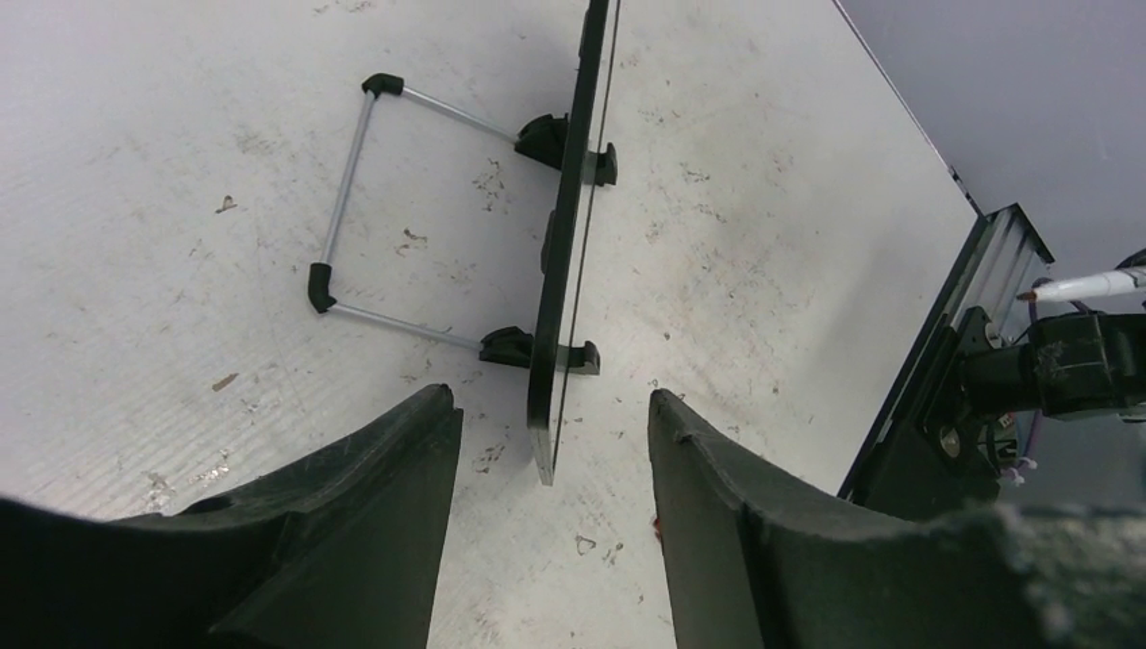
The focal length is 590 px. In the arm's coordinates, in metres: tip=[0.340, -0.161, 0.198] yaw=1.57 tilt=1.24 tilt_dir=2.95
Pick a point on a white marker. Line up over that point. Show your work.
White marker: pixel (1115, 283)
Where the gripper would land: (390, 456)
Offset right in the picture ≈ 0.217 m
Offset up in the picture ≈ 0.059 m
Picture right, in the arm's axes = (cos(yaw), sin(yaw)) = (cos(1.57), sin(1.57)) = (0.001, 1.000)
Picture up, in the arm's axes = (-sin(yaw), cos(yaw)) = (-1.000, 0.001)
Move = offset right * picture right + offset up * picture up = 0.217 * (0.001, 1.000) + 0.059 * (-1.000, 0.001) = (-0.059, 0.217) m
Goal = tip + move = (0.340, -0.161) + (-0.059, 0.217) = (0.281, 0.056) m
Length of the move = sqrt((-0.059)^2 + 0.217^2) = 0.225 m
Lined up before the move (within 0.02 m)? 0.225 >= 0.02, so no
